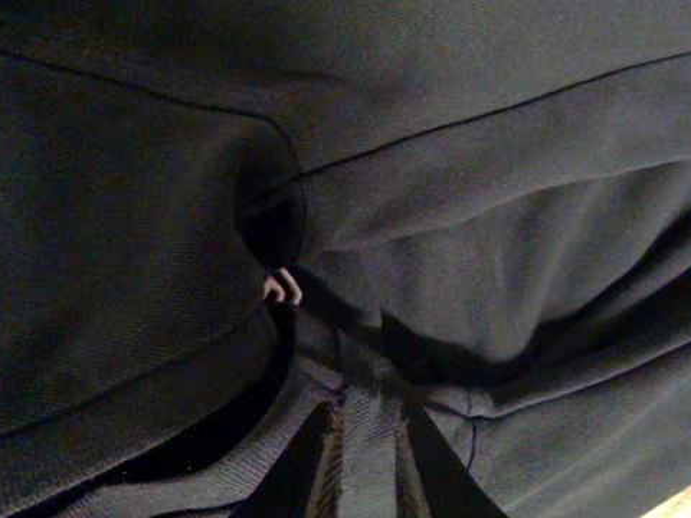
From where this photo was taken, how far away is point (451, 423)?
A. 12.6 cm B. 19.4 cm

A. 12.6 cm

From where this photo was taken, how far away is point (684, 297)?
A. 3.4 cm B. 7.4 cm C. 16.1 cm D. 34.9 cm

C. 16.1 cm

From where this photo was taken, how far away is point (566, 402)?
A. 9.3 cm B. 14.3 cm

B. 14.3 cm

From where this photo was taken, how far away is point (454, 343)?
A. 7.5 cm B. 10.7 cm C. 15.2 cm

C. 15.2 cm

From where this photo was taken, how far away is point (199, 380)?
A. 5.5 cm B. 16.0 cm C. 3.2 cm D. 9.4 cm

D. 9.4 cm

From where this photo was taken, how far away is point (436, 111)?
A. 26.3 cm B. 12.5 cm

B. 12.5 cm

